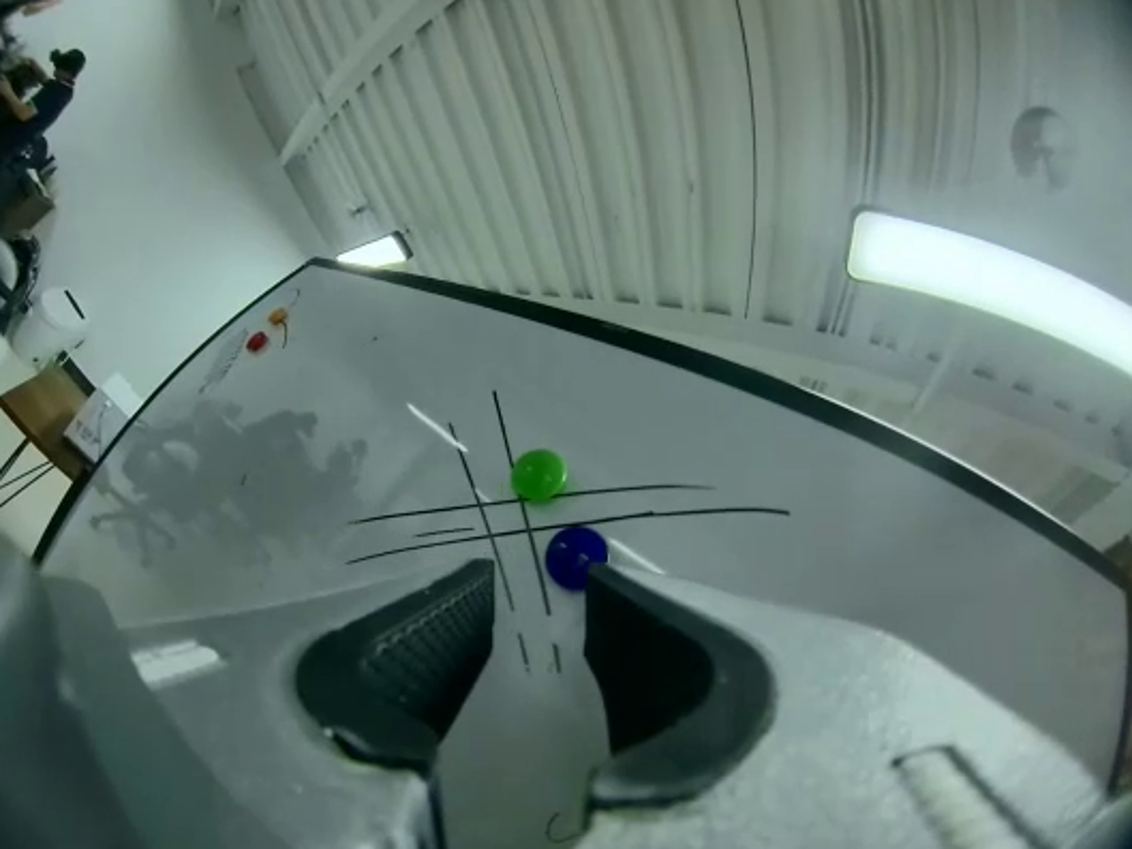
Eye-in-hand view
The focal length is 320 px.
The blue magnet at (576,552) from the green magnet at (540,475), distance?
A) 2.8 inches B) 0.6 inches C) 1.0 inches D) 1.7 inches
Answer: D
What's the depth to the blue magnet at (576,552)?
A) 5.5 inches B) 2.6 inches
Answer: A
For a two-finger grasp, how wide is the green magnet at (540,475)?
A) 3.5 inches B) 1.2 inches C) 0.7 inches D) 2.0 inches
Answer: B
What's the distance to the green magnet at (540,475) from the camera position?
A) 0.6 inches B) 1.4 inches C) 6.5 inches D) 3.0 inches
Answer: C
